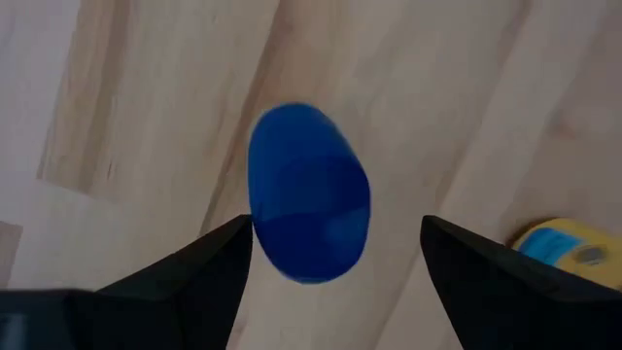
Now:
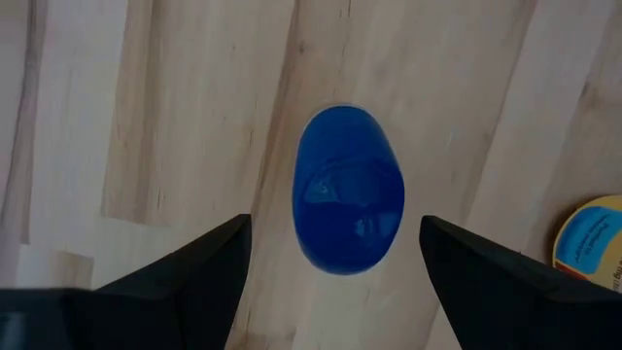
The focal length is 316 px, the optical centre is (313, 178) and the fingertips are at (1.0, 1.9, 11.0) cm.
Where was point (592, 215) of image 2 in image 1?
[544, 235]
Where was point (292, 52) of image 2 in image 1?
[278, 29]
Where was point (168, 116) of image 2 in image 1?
[131, 80]
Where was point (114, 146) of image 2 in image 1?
[62, 103]
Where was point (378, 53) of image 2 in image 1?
[364, 50]
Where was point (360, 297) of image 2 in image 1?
[315, 298]
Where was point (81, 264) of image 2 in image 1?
[6, 234]
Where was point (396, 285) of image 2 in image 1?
[353, 286]
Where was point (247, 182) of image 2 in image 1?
[213, 163]
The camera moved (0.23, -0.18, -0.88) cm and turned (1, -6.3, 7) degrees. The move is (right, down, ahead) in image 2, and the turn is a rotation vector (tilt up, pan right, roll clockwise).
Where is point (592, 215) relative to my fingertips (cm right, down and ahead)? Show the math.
Same point in image 1: (544, 235)
Lens distortion: small
With the camera's turn undone = (544, 235) rotated by (-1, 6.3, -7) degrees = (609, 213)
Shift in x = 609 - 592 = 17 px
Pixels from centre = 609 - 313 = 296 px
Depth = (focal length * move right - pixels from centre * move ahead) / shift = (316 * 0.23 - 296 * (-0.88)) / 17 = (72.68 - (-260.48)) / 17 = 333.16 / 17 = 19.6 cm
Right of the camera ~ 17.6 cm
Down from the camera ~ 2.3 cm
From the fingertips = (right, down, depth) - fingertips = (17.6, 2.3, 19.6) - (1.0, 1.9, 11.0) = (16.6, 0.4, 8.6) cm
If I closed now, would that point be between the fingertips? no
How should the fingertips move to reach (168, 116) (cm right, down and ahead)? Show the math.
Same point in image 1: (131, 80)
Lens distortion: small
With the camera's turn undone = (131, 80) rotated by (-1, 6.3, -7) degrees = (166, 111)
Shift in y = 111 - 116 = -5 px, too small to triangulate
Depth by eye ~ 18.9 cm
Right of the camera = (x - centre x) * depth / focal length = (168 - 313) * 18.9 / 316 = -8.7 cm
Down from the camera = (y - centre y) * depth / focal length = (116 - 178) * 18.9 / 316 = -3.7 cm
From the fingertips = (right, down, depth) - fingertips = (-8.7, -3.7, 18.9) - (1.0, 1.9, 11.0) = (-9.7, -5.6, 7.9) cm
If I closed now, would that point be between the fingertips? no
